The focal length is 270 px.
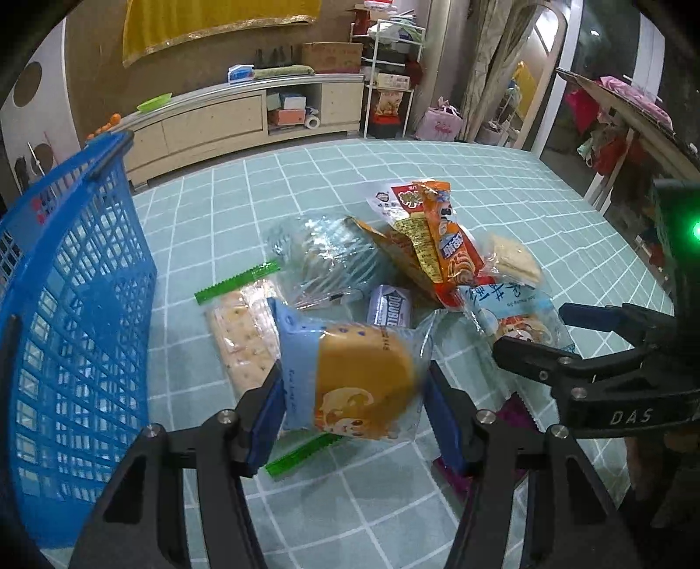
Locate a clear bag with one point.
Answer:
[324,258]

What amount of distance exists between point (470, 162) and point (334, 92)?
124.4cm

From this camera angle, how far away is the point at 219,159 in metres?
1.196

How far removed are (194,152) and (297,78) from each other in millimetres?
665

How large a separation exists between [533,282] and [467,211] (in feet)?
0.541

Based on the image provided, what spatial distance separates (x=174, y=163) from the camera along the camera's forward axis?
1067 mm

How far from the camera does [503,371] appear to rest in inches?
6.64

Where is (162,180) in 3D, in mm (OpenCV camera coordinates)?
(-1031, -608, 1068)

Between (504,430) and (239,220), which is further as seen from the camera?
(239,220)

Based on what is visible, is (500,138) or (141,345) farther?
(500,138)

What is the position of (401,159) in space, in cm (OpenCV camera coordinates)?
(7.4, -20.9, 37.6)

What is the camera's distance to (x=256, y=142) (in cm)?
124.1

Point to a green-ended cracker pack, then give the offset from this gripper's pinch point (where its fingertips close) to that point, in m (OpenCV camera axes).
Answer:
[245, 337], offset (-0.070, -0.006, 0.031)

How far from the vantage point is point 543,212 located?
0.330m

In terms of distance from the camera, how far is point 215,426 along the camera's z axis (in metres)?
0.065

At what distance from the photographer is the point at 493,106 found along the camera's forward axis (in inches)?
60.28

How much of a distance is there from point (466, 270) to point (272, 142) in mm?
1489

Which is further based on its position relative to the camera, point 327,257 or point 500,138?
point 500,138

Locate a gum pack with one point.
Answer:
(387, 307)

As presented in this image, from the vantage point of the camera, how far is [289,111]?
1195 mm

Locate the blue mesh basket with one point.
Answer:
(75,307)
